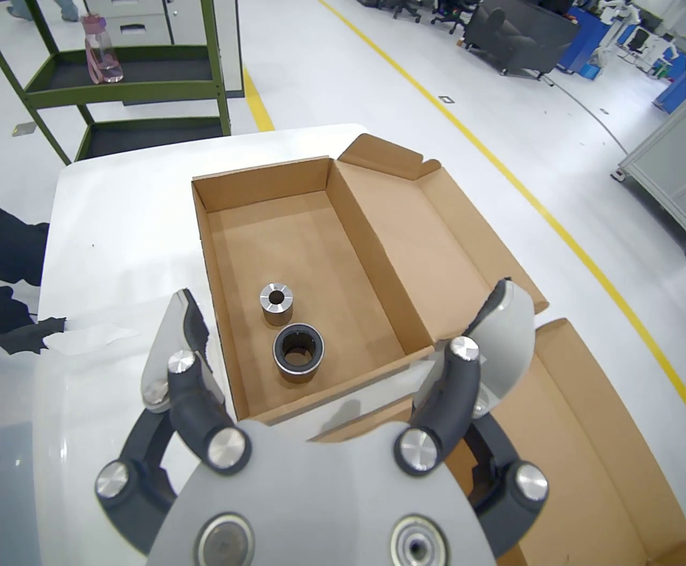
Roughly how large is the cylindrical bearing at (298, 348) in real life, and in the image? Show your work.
Actual size ~ 5.6 cm
Endpoints: (284, 377), (310, 325)
Size in the image = sqrt((310 - 284)**2 + (377 - 325)**2) = 58 px
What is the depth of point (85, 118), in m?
1.085
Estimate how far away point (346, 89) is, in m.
1.782
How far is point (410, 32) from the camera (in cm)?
260.0
